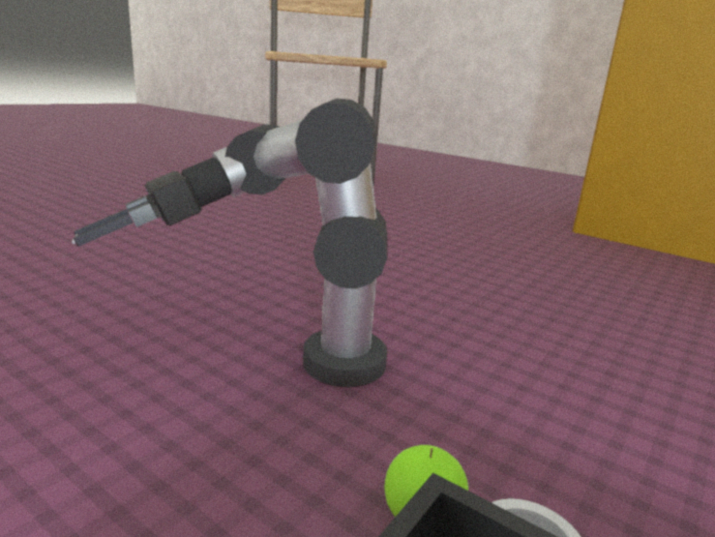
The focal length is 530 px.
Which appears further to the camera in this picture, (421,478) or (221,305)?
(221,305)

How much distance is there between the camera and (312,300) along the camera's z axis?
103.4 centimetres

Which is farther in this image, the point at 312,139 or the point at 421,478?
the point at 312,139

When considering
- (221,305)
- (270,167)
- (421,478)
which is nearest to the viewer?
(421,478)

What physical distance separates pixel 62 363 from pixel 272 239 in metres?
0.67

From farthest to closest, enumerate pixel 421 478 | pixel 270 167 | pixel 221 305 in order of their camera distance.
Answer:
1. pixel 221 305
2. pixel 270 167
3. pixel 421 478

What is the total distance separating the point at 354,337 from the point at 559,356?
14.62 inches

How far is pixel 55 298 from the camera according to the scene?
0.96m

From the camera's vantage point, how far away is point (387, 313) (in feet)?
3.28

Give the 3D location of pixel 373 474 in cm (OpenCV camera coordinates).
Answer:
(1.9, 23.4, 60.1)

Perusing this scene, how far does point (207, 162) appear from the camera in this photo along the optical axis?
811mm

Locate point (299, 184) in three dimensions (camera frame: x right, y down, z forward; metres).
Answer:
(-0.221, -0.320, 2.016)

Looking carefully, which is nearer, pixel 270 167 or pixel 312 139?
pixel 312 139

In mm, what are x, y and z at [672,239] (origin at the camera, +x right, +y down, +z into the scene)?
(874, -80, 1472)

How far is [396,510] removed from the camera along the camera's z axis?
1.673ft

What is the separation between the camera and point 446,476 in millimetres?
505

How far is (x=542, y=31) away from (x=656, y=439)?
7.853 ft

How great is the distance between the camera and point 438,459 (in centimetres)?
52.0

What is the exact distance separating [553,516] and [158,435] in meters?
0.45

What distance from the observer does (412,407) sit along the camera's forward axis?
726mm

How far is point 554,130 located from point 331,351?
2302 mm

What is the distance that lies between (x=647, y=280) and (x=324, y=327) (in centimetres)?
90.1

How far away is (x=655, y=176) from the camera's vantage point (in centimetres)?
146.0
